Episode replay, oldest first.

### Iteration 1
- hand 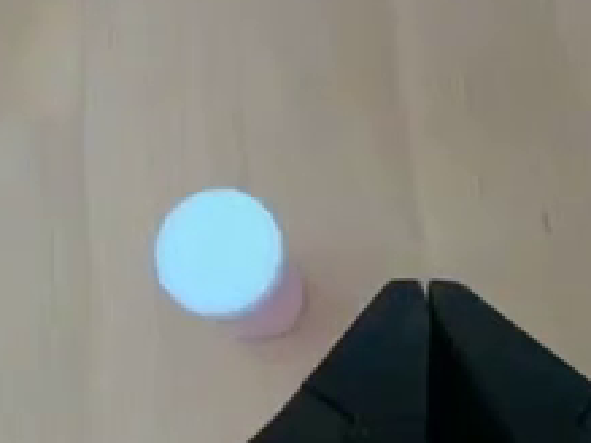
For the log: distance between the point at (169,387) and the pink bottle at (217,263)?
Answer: 6.9 cm
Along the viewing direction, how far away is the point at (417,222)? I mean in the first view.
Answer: 23.9 cm
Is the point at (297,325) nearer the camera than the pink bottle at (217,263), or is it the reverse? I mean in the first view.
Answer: the pink bottle at (217,263)

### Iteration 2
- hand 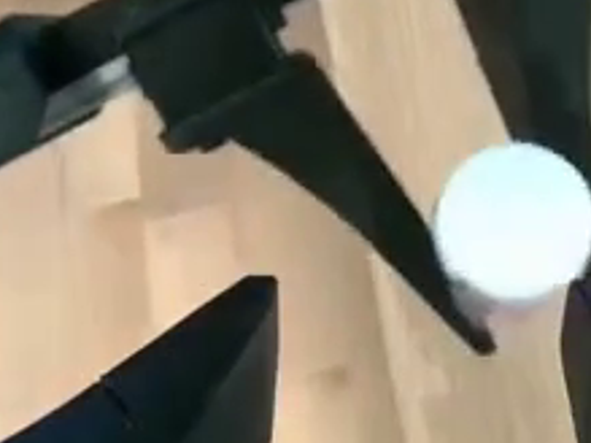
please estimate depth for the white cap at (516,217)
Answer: 14.7 cm

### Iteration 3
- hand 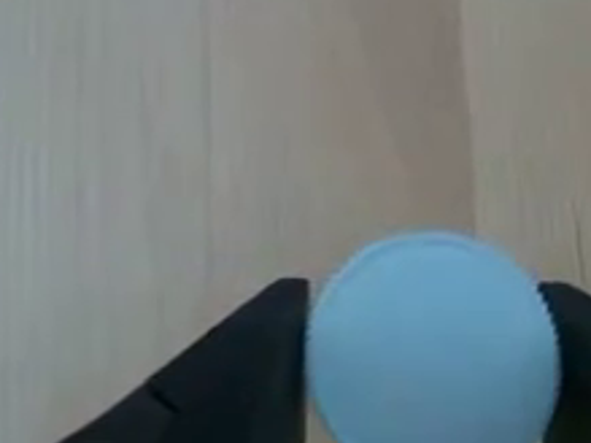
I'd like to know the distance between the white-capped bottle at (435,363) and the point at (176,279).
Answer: 7.3 cm
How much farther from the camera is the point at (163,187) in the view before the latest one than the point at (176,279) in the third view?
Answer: 32.6 cm
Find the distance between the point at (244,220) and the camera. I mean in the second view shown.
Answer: 46.0 cm
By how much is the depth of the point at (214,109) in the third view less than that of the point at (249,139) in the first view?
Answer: 9.3 cm
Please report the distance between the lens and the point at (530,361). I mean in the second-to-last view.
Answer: 35.2 cm
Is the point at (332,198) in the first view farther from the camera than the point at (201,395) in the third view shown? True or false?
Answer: true
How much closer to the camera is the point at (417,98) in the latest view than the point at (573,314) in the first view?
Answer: 7.2 cm
